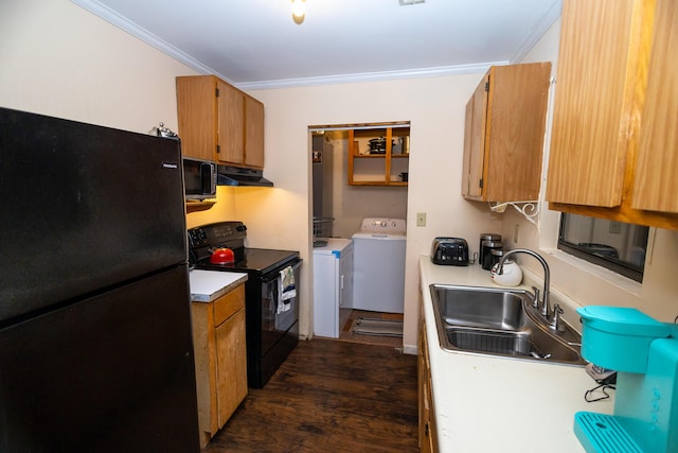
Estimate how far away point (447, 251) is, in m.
2.234
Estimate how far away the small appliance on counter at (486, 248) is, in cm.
215.4
